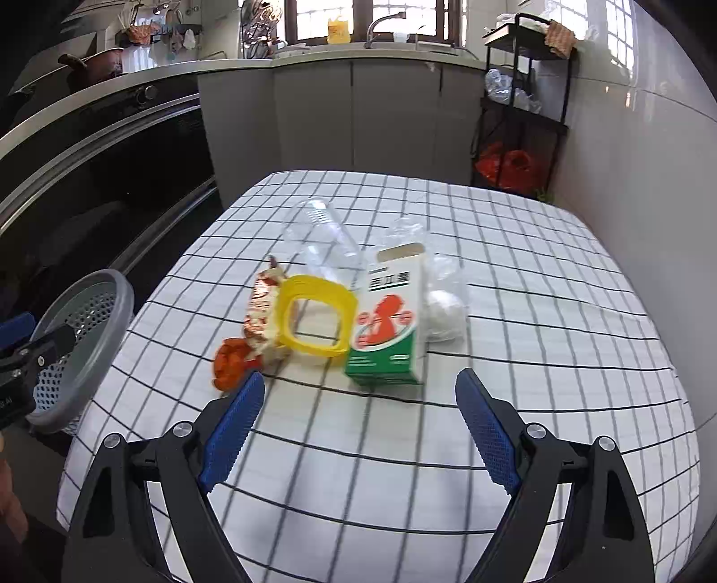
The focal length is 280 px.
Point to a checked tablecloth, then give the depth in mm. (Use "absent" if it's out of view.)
(515, 341), 228 mm

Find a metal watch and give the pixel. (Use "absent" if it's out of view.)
absent

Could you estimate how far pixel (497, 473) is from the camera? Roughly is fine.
64 mm

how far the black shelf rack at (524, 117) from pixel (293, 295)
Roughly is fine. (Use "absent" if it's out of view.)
812 mm

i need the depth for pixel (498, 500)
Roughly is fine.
134 mm

